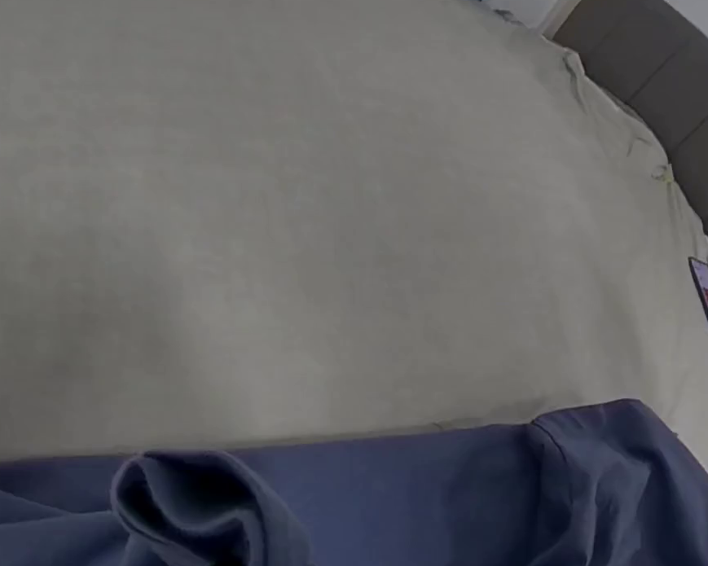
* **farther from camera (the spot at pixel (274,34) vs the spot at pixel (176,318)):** spot at pixel (274,34)
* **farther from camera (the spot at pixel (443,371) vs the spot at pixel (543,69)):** spot at pixel (543,69)
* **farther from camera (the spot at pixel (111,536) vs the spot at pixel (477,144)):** spot at pixel (477,144)
